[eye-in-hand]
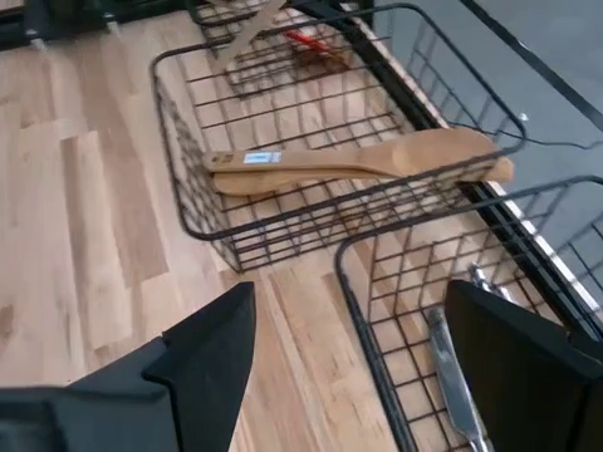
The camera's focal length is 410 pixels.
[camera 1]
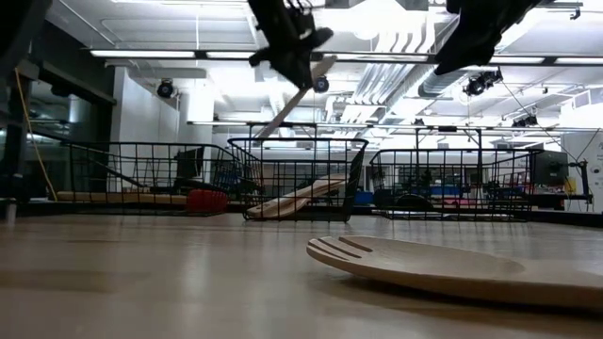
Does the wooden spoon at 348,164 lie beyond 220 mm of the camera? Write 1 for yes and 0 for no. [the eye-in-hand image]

1

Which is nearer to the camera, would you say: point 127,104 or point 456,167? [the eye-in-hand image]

Point 456,167.

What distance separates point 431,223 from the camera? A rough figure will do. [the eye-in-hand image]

420 mm.

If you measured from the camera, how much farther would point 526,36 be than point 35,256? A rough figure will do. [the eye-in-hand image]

1622 mm.

